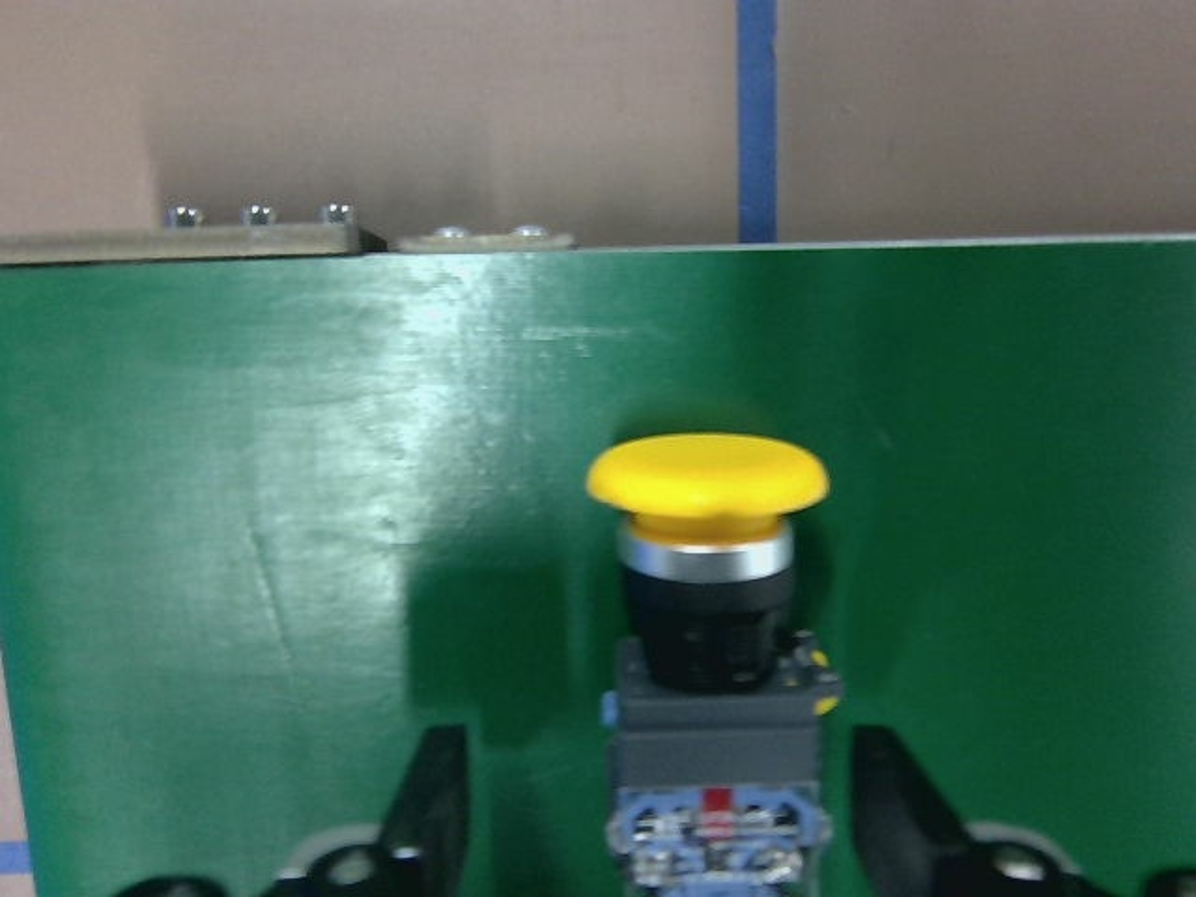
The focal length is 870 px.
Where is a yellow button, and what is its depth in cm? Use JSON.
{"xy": [724, 486], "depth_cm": 14.8}
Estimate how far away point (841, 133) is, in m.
0.22
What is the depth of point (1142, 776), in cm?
17.8
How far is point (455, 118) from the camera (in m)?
0.22
